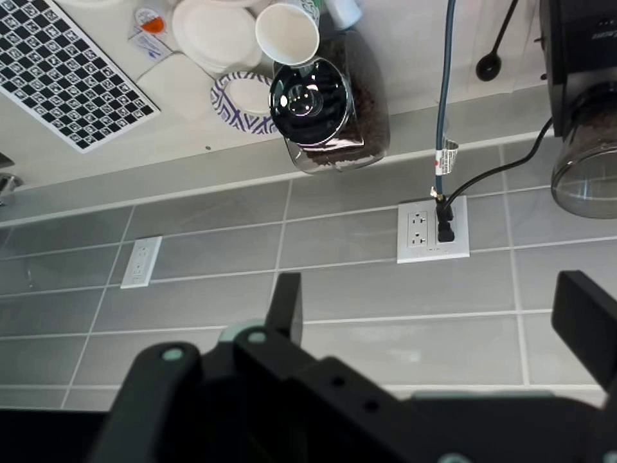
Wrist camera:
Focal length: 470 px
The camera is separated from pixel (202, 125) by 101.2 centimetres.
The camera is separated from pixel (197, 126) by 101.8 centimetres.
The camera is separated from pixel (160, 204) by 107.1 centimetres.
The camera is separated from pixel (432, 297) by 70.0 centimetres.
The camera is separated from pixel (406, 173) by 83.8 centimetres.
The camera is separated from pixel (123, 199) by 113.0 centimetres.
